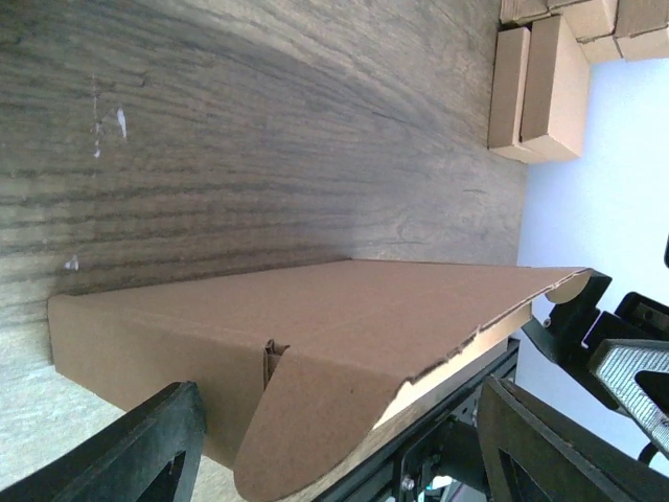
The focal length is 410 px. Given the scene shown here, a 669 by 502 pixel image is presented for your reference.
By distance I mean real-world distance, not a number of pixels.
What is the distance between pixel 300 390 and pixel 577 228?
0.688 m

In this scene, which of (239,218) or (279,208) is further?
(279,208)

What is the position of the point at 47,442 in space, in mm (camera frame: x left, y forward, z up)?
(122, 169, -79)

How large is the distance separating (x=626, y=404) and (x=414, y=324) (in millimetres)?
120

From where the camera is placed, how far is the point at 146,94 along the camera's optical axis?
0.600 ft

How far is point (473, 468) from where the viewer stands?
432 mm

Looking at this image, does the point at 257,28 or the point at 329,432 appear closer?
the point at 329,432

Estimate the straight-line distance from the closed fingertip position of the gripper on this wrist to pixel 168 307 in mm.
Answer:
75

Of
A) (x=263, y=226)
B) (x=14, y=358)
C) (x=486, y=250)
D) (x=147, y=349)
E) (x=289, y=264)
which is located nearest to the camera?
(x=147, y=349)

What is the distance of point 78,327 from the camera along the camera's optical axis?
0.479 ft

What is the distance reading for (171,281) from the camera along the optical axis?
0.669 ft

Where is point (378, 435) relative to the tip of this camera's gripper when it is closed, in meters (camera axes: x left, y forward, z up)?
(-0.037, 0.288, -0.135)

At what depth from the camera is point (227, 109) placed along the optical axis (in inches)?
8.49

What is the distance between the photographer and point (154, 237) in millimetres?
194

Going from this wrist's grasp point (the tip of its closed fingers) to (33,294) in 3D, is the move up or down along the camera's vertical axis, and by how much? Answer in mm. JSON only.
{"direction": "up", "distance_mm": 19}

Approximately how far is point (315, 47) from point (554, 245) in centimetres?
56.5

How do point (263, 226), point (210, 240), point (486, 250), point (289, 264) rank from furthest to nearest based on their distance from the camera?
point (486, 250)
point (289, 264)
point (263, 226)
point (210, 240)

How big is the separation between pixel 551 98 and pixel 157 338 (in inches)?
19.66

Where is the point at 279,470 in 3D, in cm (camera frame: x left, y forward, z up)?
(1.1, 7.7, -4.1)

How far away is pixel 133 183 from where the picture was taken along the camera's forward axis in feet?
0.600

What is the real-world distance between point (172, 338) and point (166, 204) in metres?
0.105

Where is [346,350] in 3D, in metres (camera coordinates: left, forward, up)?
(-0.002, 0.091, -0.021)

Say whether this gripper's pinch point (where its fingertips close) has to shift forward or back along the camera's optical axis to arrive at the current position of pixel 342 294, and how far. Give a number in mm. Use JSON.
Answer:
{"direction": "forward", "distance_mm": 70}

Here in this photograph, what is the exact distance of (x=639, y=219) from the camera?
1.955 feet

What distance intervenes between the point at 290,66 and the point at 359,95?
2.72 inches

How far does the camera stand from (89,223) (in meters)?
0.171

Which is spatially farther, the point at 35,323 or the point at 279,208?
the point at 279,208
